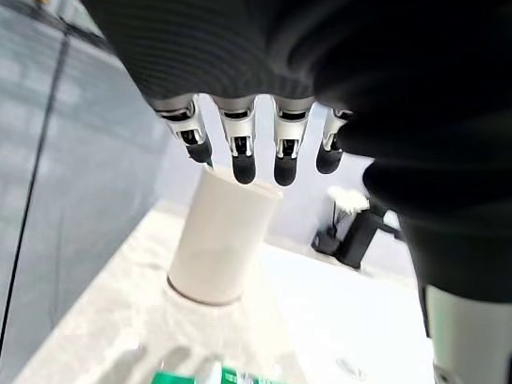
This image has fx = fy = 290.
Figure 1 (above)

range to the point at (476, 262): 61 mm
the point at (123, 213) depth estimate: 586 mm
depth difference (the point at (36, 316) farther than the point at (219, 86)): 514 mm
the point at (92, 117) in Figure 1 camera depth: 549 mm
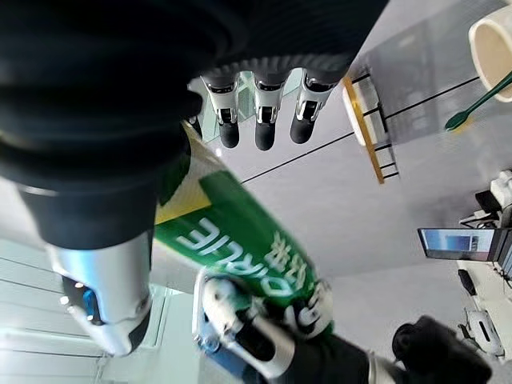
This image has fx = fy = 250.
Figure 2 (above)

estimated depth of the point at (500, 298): 950 mm
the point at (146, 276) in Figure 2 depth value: 111 mm
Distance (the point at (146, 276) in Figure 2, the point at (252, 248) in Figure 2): 79 mm
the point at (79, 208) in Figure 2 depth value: 62 mm
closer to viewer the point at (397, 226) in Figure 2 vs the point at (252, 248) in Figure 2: The point at (252, 248) in Figure 2
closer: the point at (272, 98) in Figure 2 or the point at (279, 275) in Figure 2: The point at (272, 98) in Figure 2
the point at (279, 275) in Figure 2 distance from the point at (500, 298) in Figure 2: 1255 mm
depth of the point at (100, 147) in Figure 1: 560 mm
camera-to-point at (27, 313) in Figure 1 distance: 602 mm
